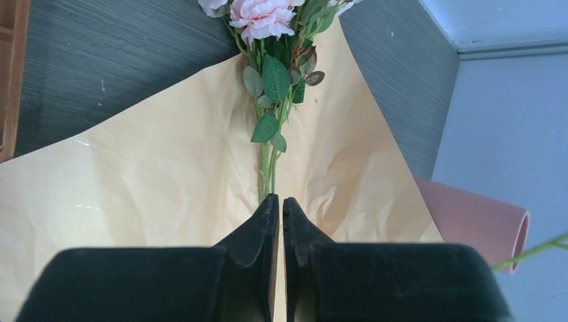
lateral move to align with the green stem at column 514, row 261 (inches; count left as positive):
-11.3
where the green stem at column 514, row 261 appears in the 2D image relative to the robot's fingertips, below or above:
below
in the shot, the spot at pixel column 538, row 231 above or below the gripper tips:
below
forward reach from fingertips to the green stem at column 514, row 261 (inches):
2.0
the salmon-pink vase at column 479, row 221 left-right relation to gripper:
right
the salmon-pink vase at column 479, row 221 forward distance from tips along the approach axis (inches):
3.8
